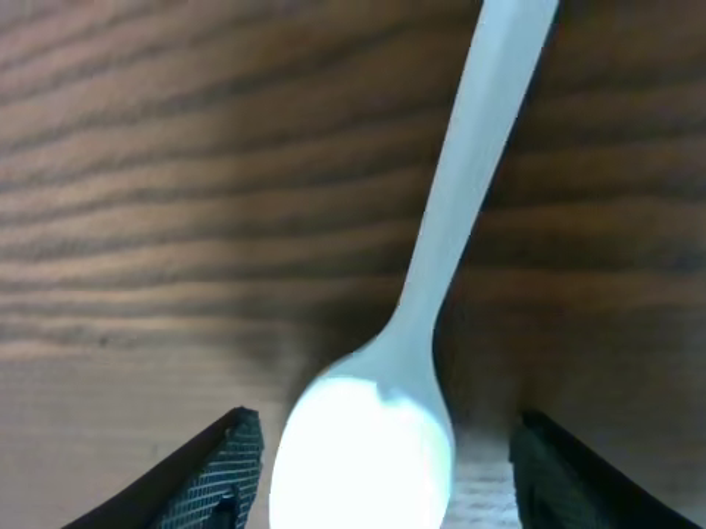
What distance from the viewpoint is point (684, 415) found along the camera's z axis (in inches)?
3.39

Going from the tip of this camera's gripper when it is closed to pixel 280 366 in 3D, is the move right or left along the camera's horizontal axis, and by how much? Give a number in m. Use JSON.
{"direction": "left", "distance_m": 0.022}

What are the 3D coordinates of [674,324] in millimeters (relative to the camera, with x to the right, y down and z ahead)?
(59, 11, 83)

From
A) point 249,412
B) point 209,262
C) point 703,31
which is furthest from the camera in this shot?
point 209,262

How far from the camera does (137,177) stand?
0.12m

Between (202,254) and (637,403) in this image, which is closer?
(637,403)

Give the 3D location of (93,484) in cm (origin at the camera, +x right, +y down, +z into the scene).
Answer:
(-8.0, 6.8, 15.0)

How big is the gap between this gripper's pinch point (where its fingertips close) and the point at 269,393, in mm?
34

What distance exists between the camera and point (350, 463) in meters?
0.09

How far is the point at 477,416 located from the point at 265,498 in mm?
63

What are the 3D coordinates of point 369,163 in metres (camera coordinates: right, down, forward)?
(0.004, -0.020, 0.096)

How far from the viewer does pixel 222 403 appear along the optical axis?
12.5 centimetres

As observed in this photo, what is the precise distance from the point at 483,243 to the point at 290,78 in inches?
2.02

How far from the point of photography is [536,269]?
90 millimetres

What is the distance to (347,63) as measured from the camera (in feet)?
0.31

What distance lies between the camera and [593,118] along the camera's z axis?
80 millimetres

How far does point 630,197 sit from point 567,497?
0.05 m

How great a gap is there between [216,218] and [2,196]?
6.9 centimetres

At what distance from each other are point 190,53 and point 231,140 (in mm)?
20

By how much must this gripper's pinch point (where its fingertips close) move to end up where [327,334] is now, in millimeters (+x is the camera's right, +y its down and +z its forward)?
(-10, -18, 14)

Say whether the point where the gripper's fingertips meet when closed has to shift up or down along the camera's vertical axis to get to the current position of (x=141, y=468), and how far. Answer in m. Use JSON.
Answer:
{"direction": "down", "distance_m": 0.025}

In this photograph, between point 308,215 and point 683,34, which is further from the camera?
point 308,215

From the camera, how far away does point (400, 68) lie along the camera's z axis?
0.09 metres

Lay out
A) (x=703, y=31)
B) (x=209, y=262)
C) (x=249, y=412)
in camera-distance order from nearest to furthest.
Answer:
(x=703, y=31) < (x=249, y=412) < (x=209, y=262)

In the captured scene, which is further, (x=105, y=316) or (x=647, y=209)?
(x=105, y=316)

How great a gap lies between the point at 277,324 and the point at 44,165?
0.245 feet

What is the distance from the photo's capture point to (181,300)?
12.1 cm
